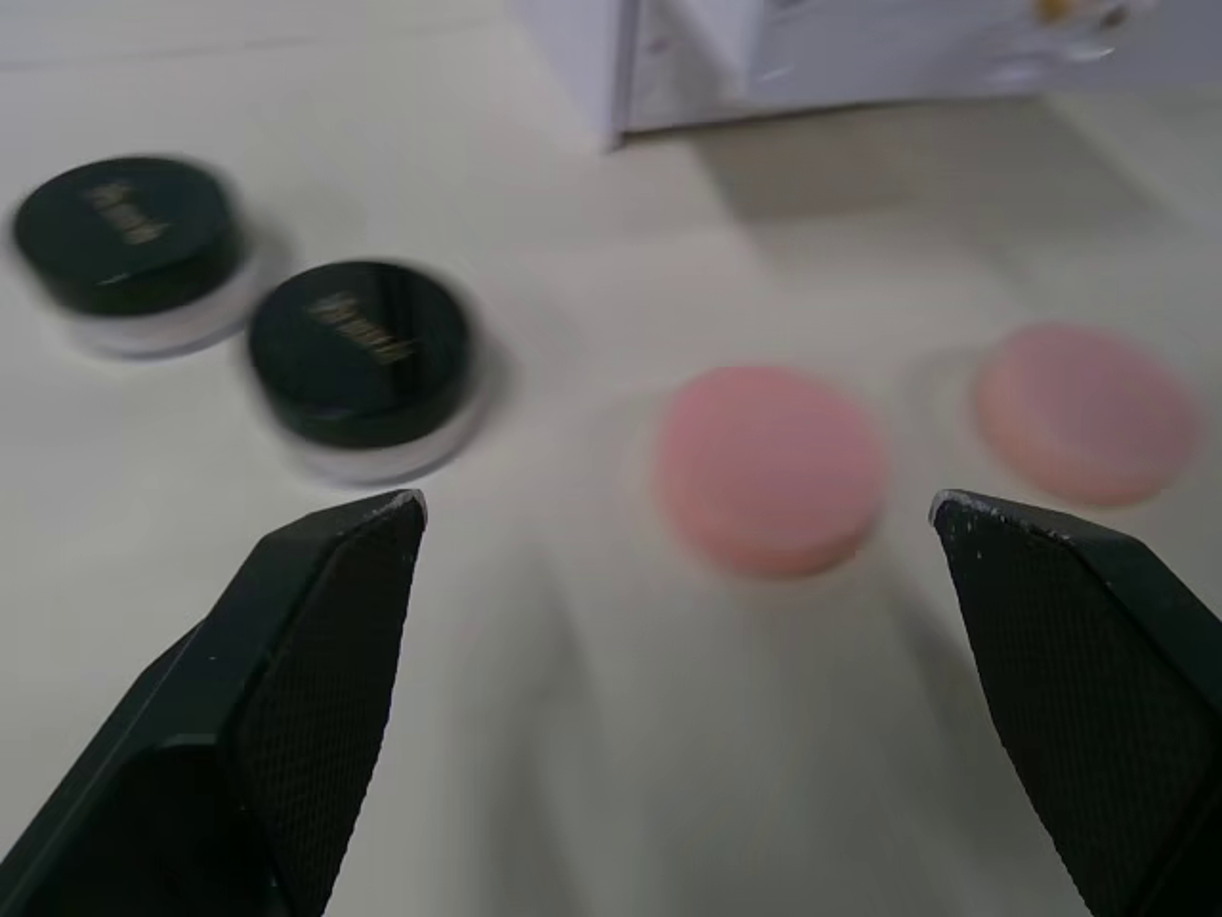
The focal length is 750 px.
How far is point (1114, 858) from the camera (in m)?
0.065
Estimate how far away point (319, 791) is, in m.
0.067
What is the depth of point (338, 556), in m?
0.074
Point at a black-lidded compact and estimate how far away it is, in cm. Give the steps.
Position in the image: (367, 348)
Endpoints: (275, 415), (473, 316)
Apparent size = √((473 − 275)² + (415 − 316)²) = 221 px
True size ≈ 4.8 cm
Depth = focal length × true size / apparent size = 750 × 4.8 / 221 = 16.3 cm
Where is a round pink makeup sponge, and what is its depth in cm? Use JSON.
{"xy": [736, 497], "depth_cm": 16.5}
